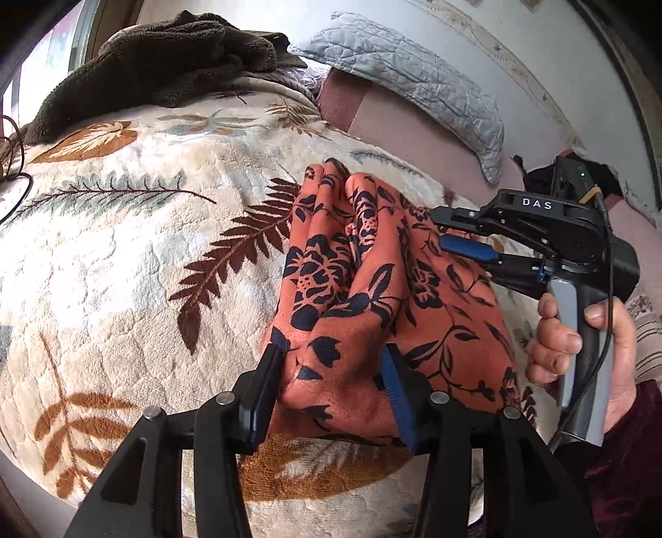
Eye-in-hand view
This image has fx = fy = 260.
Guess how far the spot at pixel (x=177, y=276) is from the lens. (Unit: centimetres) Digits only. 14.7
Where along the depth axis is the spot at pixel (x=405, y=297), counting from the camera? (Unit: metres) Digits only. 0.148
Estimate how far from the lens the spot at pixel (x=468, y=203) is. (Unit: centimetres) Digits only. 61.3
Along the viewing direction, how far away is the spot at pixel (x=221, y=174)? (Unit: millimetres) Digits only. 210
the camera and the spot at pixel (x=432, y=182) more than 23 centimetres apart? yes
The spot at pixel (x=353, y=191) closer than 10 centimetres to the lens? no
